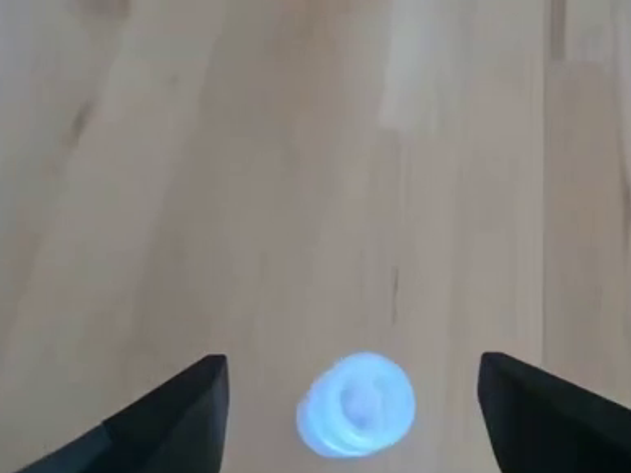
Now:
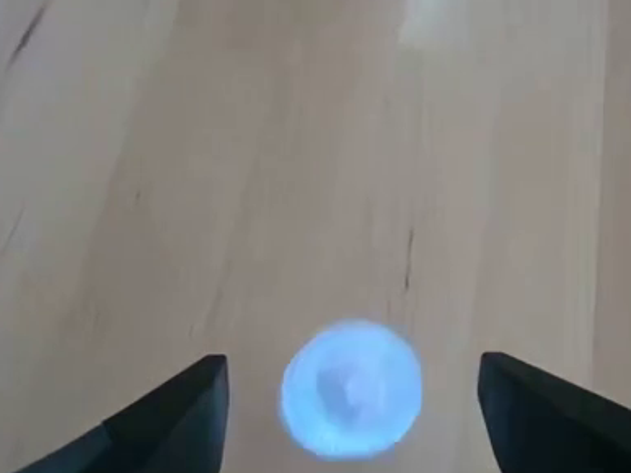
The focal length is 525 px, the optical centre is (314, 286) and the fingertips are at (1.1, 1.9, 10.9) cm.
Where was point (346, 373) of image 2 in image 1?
[353, 394]
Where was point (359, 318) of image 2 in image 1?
[358, 348]
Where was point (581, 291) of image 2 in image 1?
[531, 319]
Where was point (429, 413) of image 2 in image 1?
[419, 422]
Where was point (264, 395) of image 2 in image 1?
[284, 413]
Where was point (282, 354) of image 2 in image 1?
[300, 382]
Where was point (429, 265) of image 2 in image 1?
[412, 302]
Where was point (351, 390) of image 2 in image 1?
[356, 407]
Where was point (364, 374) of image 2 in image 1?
[366, 393]
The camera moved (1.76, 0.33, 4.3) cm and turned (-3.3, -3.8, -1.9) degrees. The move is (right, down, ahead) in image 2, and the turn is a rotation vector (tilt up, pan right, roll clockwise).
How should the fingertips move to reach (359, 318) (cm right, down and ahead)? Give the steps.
Same point in image 1: (358, 348)
Lens distortion: small
Corrected for the turn = (358, 348) rotated by (3.3, 3.8, 1.9) degrees = (391, 320)
Shift in x = 391 - 359 = 32 px
Pixels from centre = 391 - 314 = 77 px
Depth = (focal length * move right - pixels from centre * move ahead) / shift = (525 * 1.76 - 77 * 4.3) / 32 = (924 - 331.1) / 32 = 592.9 / 32 = 18.5 cm
Right of the camera = (x - centre x) * depth / focal length = (359 - 314) * 18.5 / 525 = 1.6 cm
Down from the camera = (y - centre y) * depth / focal length = (318 - 286) * 18.5 / 525 = 1.1 cm
From the fingertips = (right, down, depth) - fingertips = (1.6, 1.1, 18.5) - (1.1, 1.9, 10.9) = (0.5, -0.8, 7.6) cm
Is that point where the fingertips would close? no
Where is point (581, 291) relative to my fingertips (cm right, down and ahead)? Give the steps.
Same point in image 1: (531, 319)
Lens distortion: small
Corrected for the turn = (531, 319) rotated by (3.3, 3.8, 1.9) degrees = (572, 297)
Shift in x = 572 - 581 = -9 px, too small to triangulate
Depth ~ 19.9 cm
Right of the camera = (x - centre x) * depth / focal length = (581 - 314) * 19.9 / 525 = 10.1 cm
Down from the camera = (y - centre y) * depth / focal length = (291 - 286) * 19.9 / 525 = 0.2 cm
From the fingertips = (right, down, depth) - fingertips = (10.1, 0.2, 19.9) - (1.1, 1.9, 10.9) = (9.0, -1.7, 9.0) cm
Is that point where the fingertips would close? no
